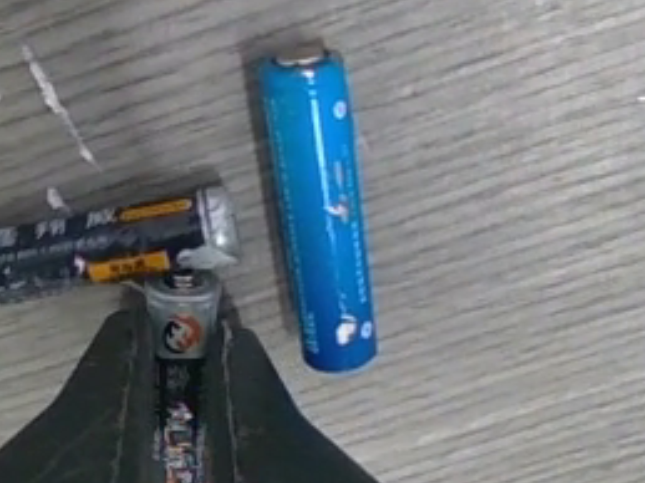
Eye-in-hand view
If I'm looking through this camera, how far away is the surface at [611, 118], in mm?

146 millimeters.

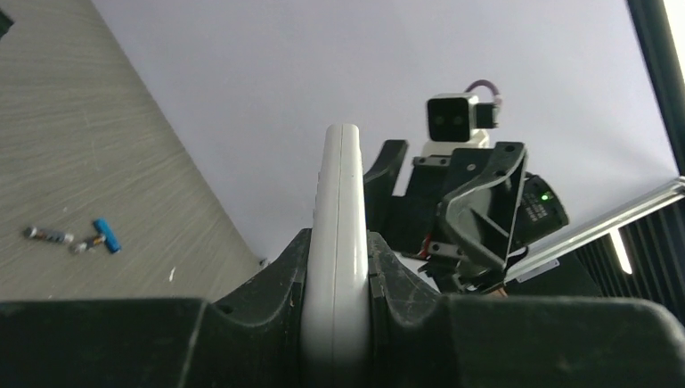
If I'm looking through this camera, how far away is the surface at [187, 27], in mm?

732 millimeters.

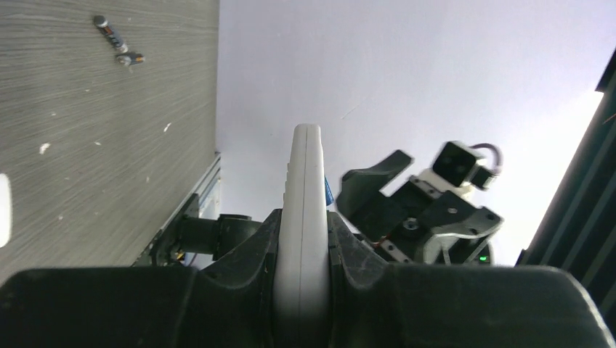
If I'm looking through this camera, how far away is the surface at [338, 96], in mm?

763 millimeters.

